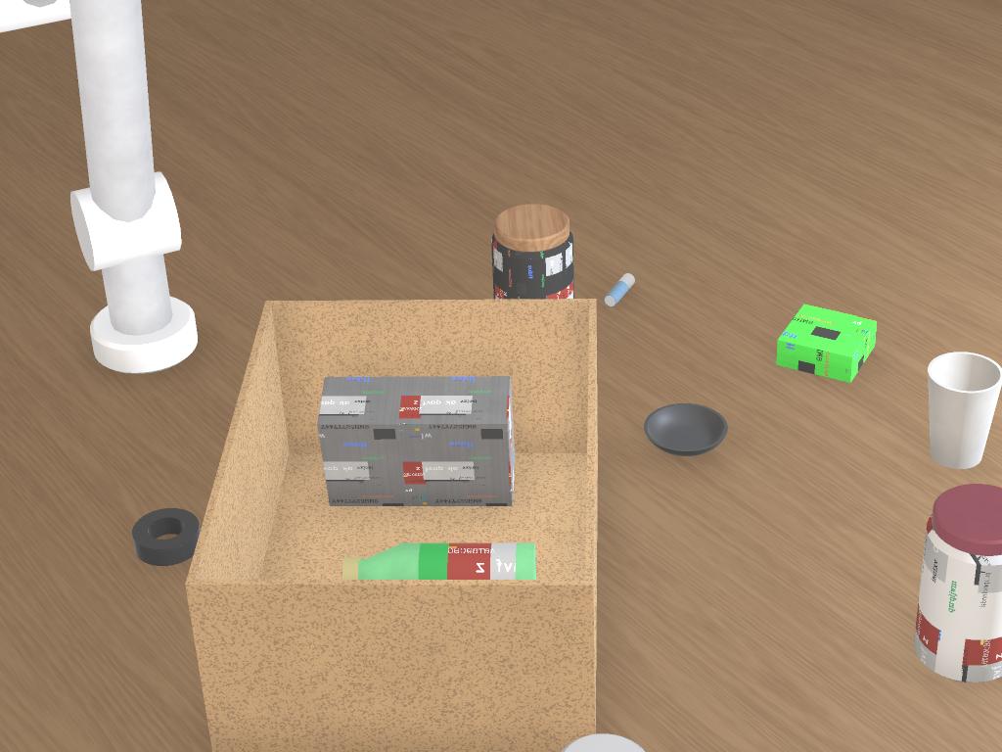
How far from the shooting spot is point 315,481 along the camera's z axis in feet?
5.896

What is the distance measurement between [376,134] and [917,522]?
96.6 centimetres

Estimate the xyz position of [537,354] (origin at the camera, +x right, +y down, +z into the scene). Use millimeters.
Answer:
(34, -19, 1760)

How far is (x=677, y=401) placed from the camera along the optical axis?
74.39 inches

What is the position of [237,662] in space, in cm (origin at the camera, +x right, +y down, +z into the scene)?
(-20.0, 21.7, 145.6)

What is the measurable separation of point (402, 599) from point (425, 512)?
339 millimetres

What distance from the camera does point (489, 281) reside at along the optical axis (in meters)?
2.095

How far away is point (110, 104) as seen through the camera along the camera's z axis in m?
1.775

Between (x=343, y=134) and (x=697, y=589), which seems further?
(x=343, y=134)

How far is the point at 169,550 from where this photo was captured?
169.7 centimetres

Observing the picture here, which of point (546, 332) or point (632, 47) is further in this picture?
point (632, 47)

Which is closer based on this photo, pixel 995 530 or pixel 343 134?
pixel 995 530

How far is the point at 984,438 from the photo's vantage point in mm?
1768

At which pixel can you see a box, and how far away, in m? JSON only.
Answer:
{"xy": [418, 441], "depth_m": 1.702}

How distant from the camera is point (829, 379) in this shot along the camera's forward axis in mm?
1913

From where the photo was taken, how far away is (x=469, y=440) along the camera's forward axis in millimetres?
1698

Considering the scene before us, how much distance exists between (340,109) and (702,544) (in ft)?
3.239

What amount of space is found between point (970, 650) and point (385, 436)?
0.532 metres
